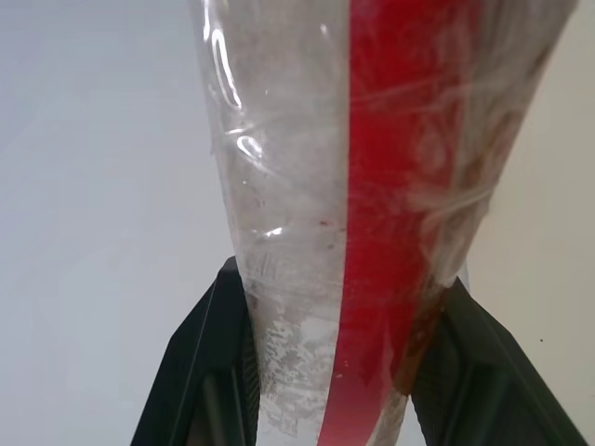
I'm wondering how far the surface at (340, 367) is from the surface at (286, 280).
2.0 centimeters
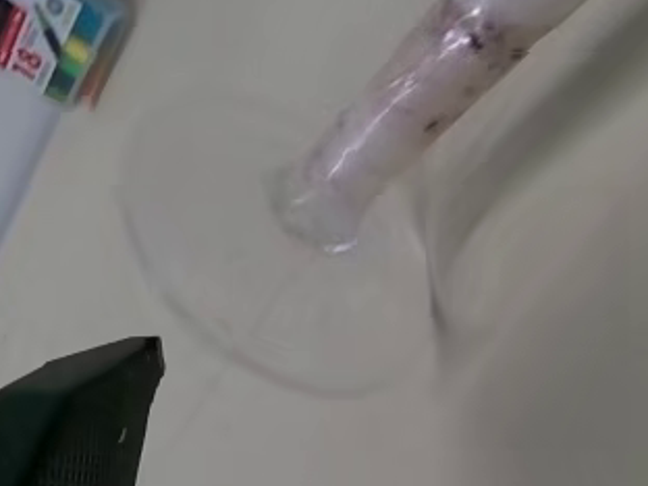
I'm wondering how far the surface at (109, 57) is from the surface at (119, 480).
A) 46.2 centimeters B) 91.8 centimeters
A
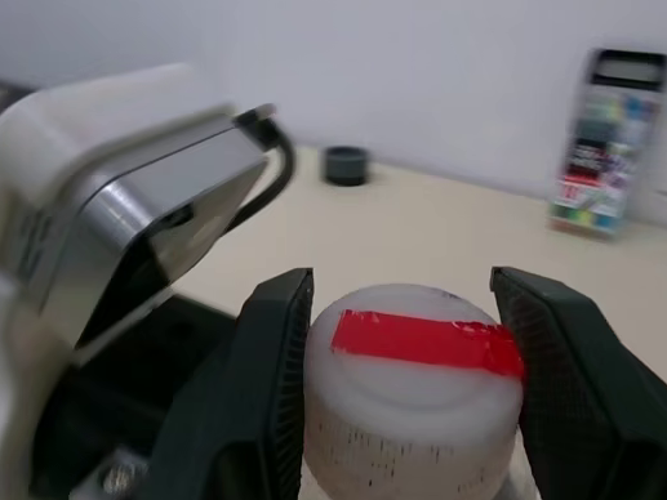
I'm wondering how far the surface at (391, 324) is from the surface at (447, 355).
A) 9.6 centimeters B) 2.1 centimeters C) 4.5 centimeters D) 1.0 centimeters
D
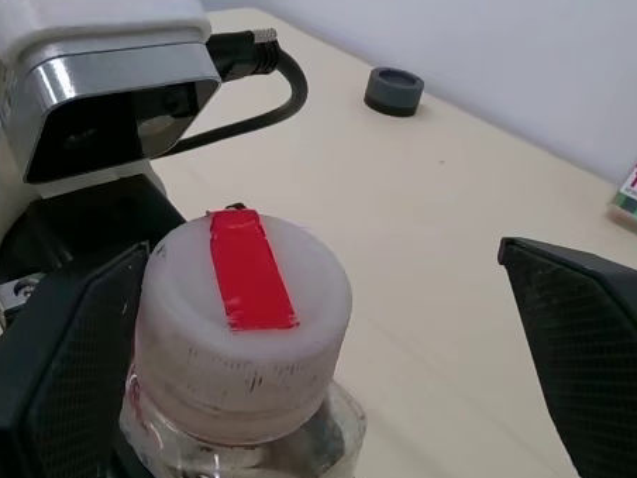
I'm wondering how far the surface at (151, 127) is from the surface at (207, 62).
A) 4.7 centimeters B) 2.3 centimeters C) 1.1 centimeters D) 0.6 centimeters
B
